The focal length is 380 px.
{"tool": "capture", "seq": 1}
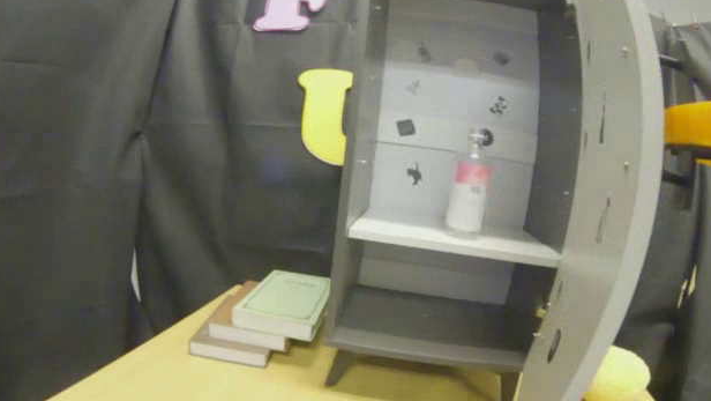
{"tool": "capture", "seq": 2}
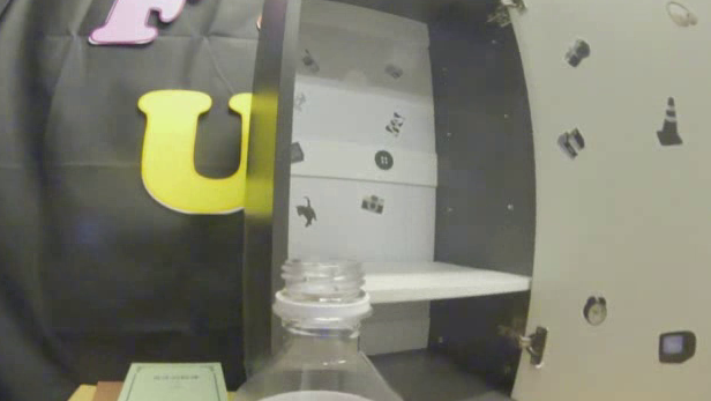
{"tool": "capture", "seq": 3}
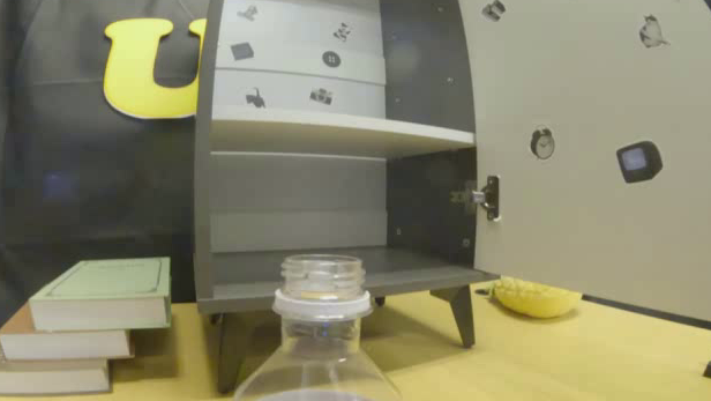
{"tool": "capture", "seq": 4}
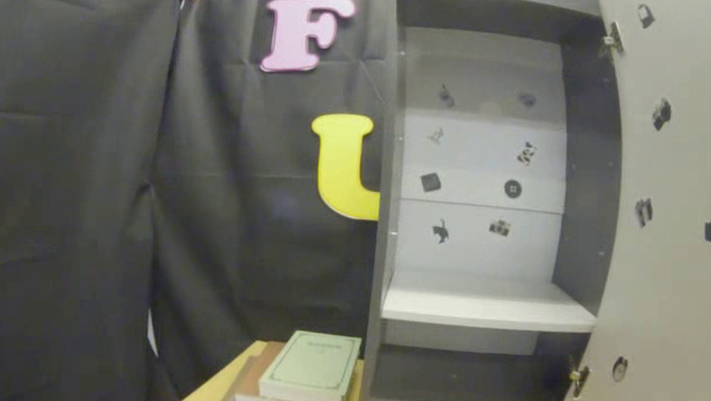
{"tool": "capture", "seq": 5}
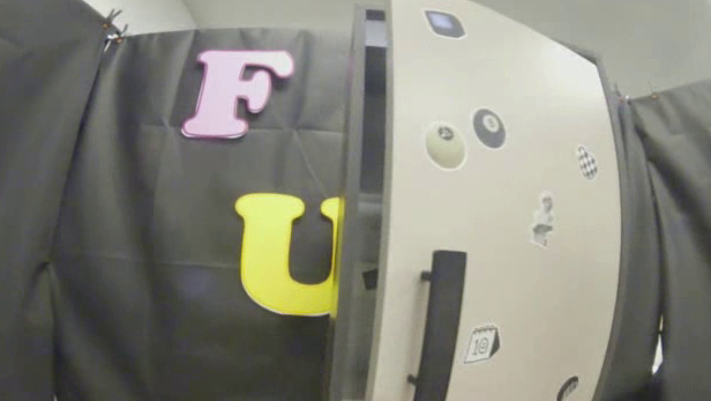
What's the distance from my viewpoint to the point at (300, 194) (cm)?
90.8 centimetres
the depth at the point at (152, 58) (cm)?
95.5 centimetres
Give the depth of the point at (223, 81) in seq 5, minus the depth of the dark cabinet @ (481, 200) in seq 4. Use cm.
20.9 centimetres
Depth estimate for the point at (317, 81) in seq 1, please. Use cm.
63.8 centimetres
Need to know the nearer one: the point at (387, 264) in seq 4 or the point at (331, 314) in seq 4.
the point at (387, 264) in seq 4
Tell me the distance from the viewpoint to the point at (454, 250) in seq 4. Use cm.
78.0 centimetres
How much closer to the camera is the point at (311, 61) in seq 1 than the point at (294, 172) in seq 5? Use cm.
28.8 centimetres
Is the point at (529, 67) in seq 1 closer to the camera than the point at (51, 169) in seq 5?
yes
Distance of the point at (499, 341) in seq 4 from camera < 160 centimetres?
yes
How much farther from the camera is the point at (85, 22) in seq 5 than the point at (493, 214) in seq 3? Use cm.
41.9 centimetres
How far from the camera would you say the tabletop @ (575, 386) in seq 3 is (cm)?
36.4 centimetres
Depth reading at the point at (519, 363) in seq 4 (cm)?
69.7 centimetres
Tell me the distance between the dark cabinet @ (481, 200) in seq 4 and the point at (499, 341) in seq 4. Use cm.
37.1 centimetres
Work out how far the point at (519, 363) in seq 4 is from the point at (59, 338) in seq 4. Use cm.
119.3 centimetres
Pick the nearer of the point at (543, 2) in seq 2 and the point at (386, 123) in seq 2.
the point at (543, 2) in seq 2
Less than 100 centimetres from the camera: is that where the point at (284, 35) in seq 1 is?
yes
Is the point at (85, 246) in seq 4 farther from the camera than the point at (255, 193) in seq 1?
yes
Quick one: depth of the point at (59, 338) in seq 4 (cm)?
70.3 centimetres
